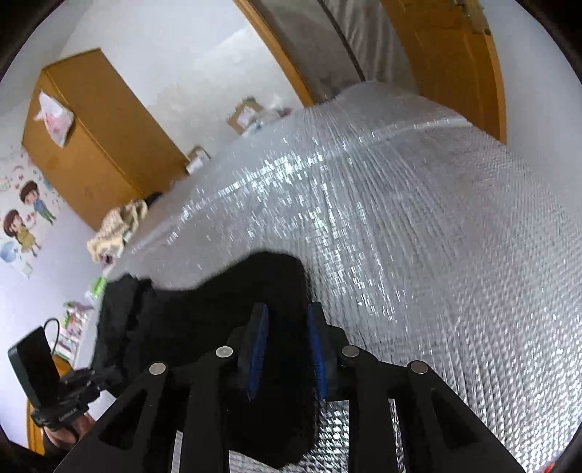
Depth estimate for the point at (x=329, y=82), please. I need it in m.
It's 1.212 m away.
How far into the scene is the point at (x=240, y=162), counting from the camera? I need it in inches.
17.7 in, roughly.
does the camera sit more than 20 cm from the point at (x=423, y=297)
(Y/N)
N
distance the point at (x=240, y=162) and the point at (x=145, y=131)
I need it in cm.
The distance is about 121.2 cm.
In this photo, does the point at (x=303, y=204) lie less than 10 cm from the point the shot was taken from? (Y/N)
N
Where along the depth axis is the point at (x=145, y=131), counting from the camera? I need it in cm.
I'd estimate 109.9 cm.
